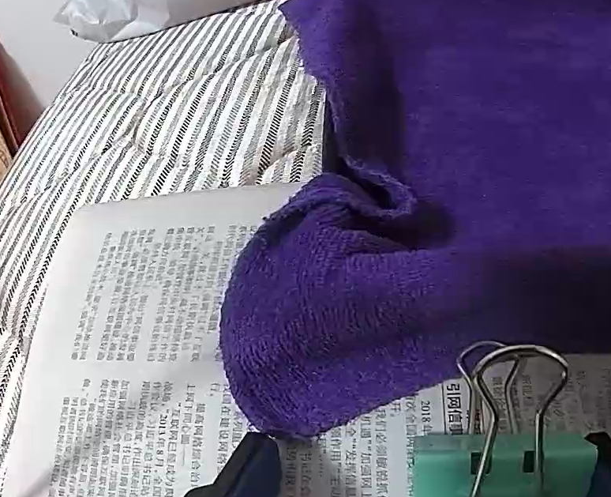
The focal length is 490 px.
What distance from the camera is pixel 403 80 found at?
203 mm

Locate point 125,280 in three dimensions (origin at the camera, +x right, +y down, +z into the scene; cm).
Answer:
(-6.5, 0.9, 16.6)

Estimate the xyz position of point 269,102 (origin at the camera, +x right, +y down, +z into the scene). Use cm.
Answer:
(-1.9, -6.9, 22.4)

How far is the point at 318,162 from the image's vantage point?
0.617 ft

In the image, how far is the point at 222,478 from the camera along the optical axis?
0.303 ft

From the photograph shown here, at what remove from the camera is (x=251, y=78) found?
24.3cm

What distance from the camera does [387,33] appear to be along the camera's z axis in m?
0.220

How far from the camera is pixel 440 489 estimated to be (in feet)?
0.303

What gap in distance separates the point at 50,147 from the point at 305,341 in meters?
0.227

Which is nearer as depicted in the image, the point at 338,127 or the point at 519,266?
the point at 519,266

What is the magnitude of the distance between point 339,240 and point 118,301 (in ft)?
0.306

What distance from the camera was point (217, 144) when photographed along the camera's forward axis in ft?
0.695

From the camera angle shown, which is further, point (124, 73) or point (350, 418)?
point (124, 73)

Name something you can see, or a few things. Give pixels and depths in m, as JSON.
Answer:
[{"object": "newspaper", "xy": [135, 318], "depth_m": 0.155}]

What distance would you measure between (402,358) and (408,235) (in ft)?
0.113

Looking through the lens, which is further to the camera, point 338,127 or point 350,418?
point 338,127

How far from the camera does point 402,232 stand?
4.95 inches

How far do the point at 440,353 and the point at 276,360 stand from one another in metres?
0.040
